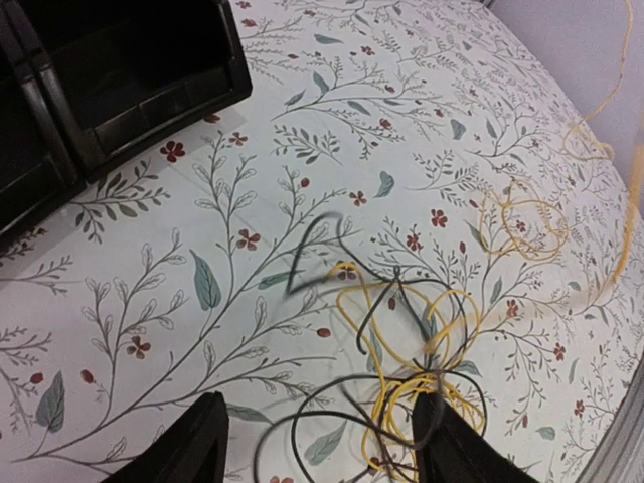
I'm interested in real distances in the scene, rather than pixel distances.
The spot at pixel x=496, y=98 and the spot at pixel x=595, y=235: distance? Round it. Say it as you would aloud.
Twenty-two centimetres.
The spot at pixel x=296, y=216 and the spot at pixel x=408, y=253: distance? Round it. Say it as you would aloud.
Eight centimetres.
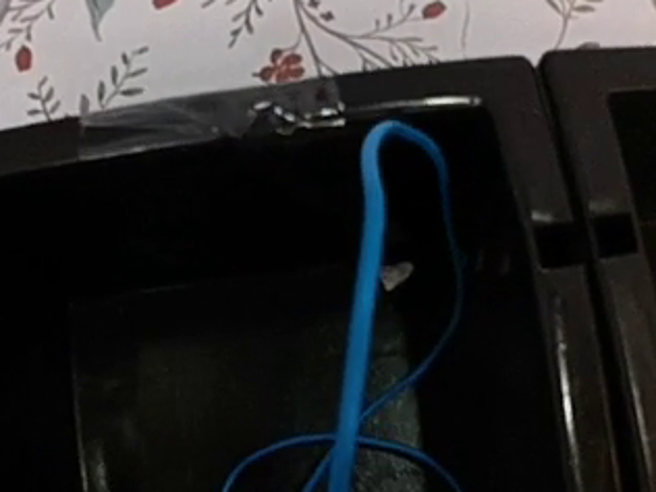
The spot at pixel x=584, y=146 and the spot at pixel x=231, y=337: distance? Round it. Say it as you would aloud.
Ten centimetres.
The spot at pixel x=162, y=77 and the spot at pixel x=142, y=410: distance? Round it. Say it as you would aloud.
Ten centimetres.
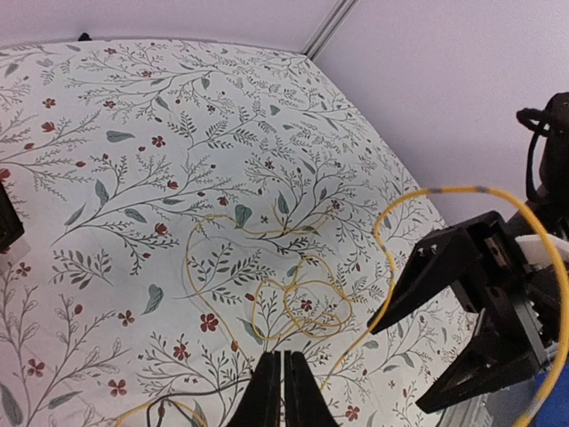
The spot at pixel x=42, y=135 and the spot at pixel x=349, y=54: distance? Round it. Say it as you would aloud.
Sixty-nine centimetres.
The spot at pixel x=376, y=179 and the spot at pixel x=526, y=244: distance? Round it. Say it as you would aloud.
Thirty-eight centimetres.
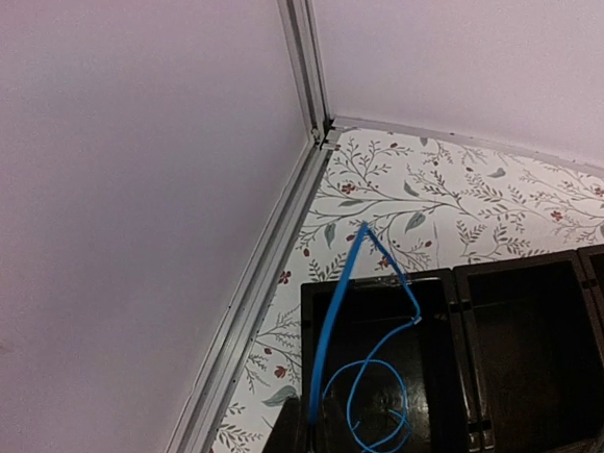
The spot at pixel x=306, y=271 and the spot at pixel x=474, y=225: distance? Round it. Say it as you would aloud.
Nineteen centimetres.
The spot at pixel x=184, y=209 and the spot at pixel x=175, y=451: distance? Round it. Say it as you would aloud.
Twenty-four centimetres.
